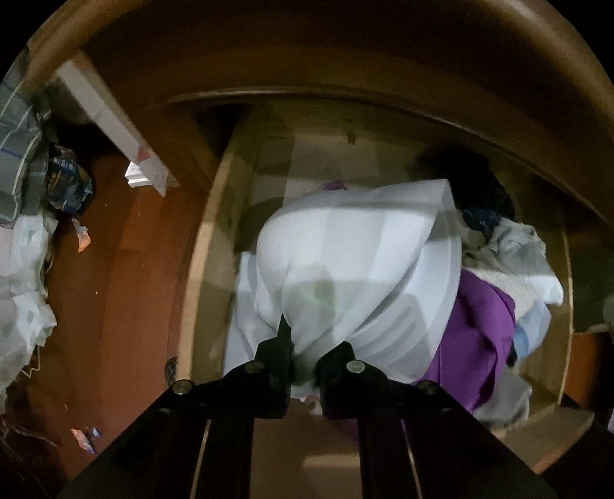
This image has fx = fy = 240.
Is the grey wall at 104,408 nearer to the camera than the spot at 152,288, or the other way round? I can't find the grey wall in this picture.
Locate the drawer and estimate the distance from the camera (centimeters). 203,245, 13.8 centimetres
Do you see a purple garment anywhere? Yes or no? yes
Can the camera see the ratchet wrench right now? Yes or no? no
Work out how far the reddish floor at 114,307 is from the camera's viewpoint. Its depth is about 44.4 centimetres.
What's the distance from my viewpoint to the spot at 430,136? I'd estimate 20.0 centimetres.
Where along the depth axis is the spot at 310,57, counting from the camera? Depth: 6.2 centimetres.
